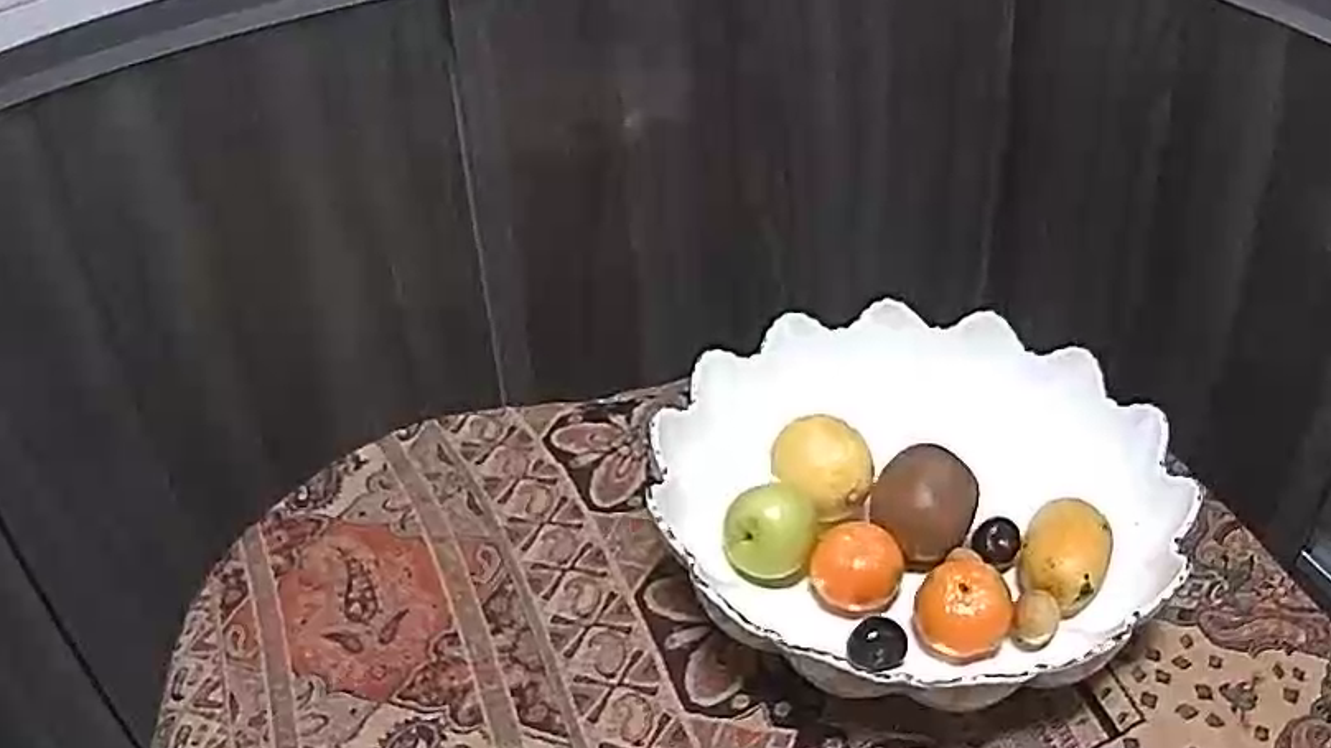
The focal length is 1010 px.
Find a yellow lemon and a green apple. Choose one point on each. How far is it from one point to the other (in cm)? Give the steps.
Yellow lemon: pixel (822, 465), depth ≈ 51.9 cm
Green apple: pixel (765, 529), depth ≈ 49.4 cm
Offset across the image ≈ 4.6 cm
Depth offset = 51.9 - 49.4 = 2.5 cm
Total distance = √(offset across the image² + depth offset²) = √(4.6² + 2.5²) = 5.2 cm
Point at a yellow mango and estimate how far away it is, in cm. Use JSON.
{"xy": [1066, 552], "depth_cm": 46.9}
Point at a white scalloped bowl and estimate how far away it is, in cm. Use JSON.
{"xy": [1124, 442], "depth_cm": 51.8}
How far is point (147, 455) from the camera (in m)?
0.663
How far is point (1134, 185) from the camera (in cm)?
65.4
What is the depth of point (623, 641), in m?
0.501
